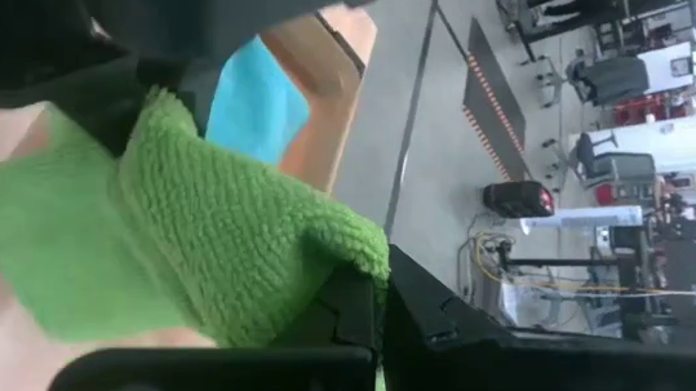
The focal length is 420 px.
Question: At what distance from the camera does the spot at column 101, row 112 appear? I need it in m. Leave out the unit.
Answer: 0.10

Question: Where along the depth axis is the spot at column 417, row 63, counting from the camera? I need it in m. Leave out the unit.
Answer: 2.61

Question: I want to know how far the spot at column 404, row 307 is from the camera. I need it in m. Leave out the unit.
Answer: 0.07

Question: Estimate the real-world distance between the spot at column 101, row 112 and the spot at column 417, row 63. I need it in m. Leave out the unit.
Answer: 2.67

